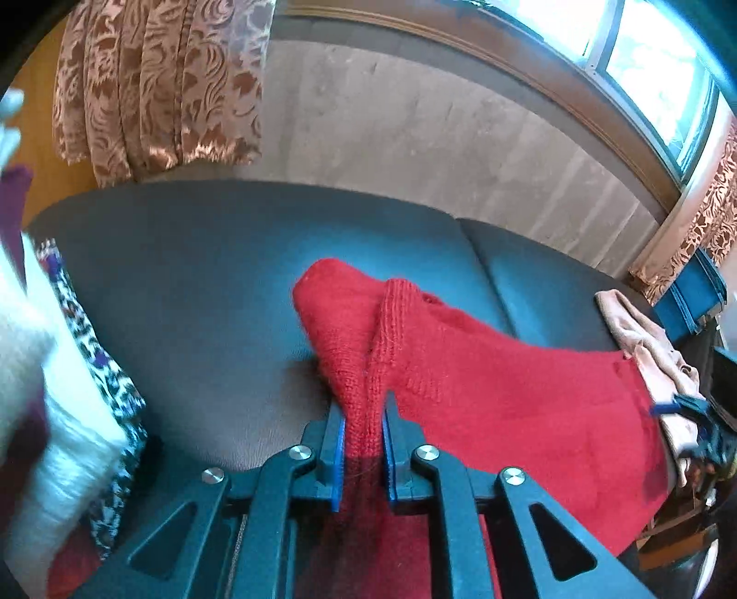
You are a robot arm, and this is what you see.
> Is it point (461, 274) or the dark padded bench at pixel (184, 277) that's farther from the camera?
Point (461, 274) is the more distant one.
